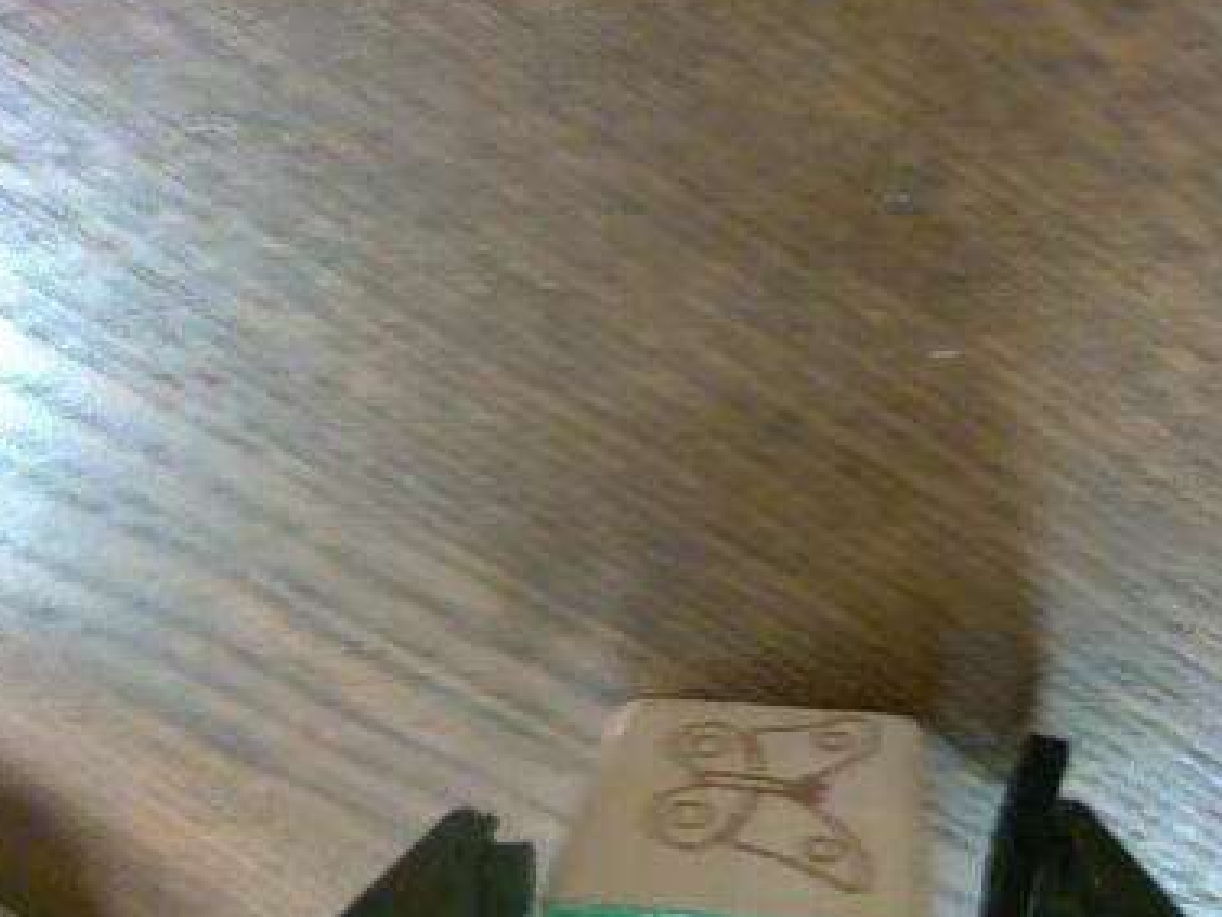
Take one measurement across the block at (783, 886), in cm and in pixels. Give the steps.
Real span ≈ 3.0 cm
Opposite edges: (550, 886), (927, 886)
Span in pixels = 927 − 550 = 377 px
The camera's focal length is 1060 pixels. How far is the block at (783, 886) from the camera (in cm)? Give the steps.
Depth = focal length × real span ÷ span in pixels = 1060 × 3.0 ÷ 377 = 8.4 cm
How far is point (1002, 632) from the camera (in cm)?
9.9
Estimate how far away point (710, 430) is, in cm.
9.7
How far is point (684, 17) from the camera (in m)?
0.085
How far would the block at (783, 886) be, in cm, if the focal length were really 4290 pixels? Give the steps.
Depth = focal length × real span ÷ span in pixels = 4290 × 3.0 ÷ 377 = 34.1 cm
